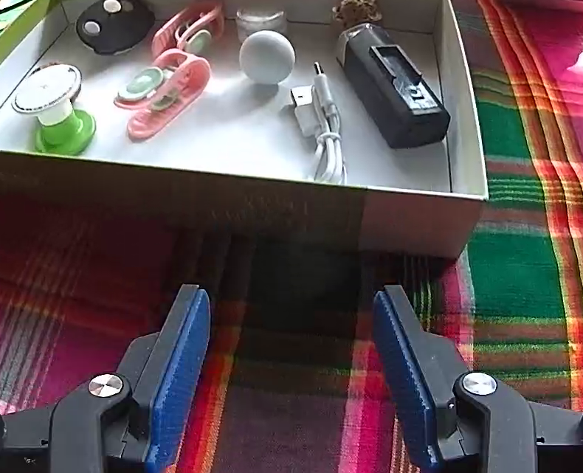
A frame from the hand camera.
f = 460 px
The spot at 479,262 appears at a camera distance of 15 cm.
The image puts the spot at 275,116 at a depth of 20 cm.
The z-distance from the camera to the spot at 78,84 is 17 cm.
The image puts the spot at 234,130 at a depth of 19 cm.
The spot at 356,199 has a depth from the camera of 13 cm.
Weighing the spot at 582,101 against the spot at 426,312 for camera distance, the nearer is the spot at 426,312.
